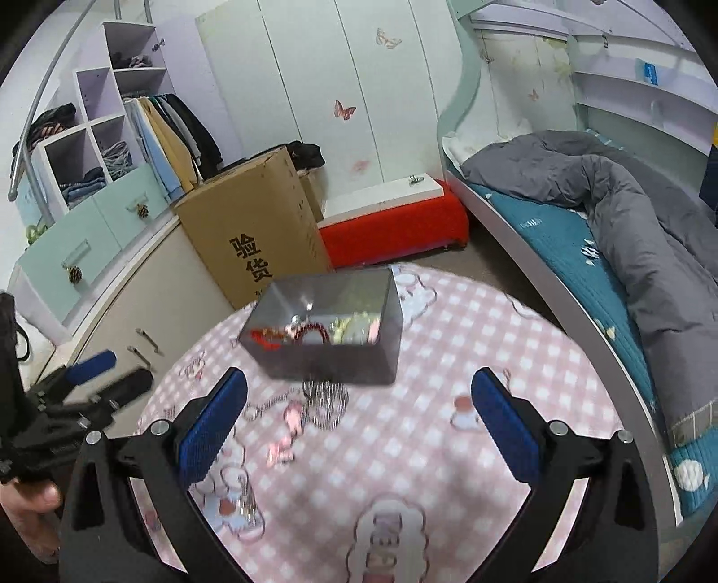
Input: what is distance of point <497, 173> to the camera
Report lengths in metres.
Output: Around 1.070 metres.
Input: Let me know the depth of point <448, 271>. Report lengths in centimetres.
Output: Roughly 142.0 centimetres.
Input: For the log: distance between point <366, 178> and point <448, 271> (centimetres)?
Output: Just about 72.8 centimetres.
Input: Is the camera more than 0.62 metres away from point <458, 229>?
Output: Yes.
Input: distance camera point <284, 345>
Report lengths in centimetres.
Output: Close to 23.1 centimetres.
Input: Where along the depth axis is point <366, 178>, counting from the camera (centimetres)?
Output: I'd say 156.5 centimetres.
